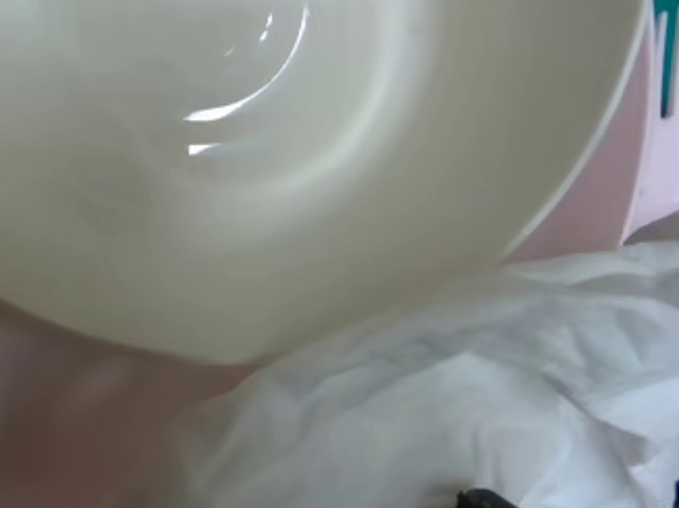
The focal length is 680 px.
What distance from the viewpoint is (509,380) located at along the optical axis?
0.091 meters

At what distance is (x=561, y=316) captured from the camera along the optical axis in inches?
3.43

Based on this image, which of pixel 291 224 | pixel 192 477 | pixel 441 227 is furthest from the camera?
pixel 291 224

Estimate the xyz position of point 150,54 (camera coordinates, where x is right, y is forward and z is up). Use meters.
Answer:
(-0.036, 0.126, 0.038)

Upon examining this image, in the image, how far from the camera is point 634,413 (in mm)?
93

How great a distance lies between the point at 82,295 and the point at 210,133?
5.0 centimetres

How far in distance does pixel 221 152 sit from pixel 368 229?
0.107 feet

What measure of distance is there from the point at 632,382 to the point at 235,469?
0.051 m

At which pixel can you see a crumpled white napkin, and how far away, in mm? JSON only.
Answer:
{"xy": [453, 444], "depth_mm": 90}

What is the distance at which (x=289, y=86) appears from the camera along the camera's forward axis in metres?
0.135

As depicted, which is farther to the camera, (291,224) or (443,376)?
(291,224)

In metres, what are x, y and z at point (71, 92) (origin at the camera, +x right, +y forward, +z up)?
(-0.050, 0.121, 0.031)

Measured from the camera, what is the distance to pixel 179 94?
0.420 feet

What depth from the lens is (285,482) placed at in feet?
0.276

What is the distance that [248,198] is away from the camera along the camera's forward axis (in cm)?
13.4

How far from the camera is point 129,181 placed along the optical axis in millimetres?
126

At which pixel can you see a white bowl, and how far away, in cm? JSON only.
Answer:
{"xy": [181, 90], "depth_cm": 12.8}

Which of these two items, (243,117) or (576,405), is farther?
(243,117)

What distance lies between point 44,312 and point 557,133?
77 millimetres
